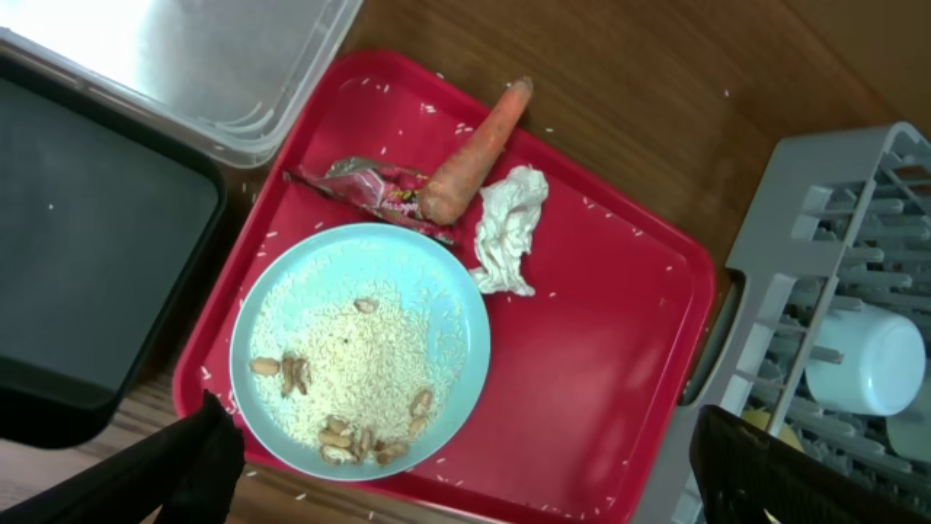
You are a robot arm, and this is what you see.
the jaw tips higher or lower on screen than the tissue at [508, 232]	lower
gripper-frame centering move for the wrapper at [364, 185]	7 centimetres to the left, 3 centimetres down
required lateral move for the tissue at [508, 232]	right
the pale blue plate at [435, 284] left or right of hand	left
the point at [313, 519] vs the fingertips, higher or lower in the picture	lower
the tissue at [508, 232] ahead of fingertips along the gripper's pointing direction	26 centimetres
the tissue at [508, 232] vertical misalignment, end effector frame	7 centimetres down
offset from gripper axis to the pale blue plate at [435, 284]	2 centimetres to the left, 10 centimetres down
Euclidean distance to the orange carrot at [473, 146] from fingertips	28 centimetres
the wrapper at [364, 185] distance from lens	34 centimetres
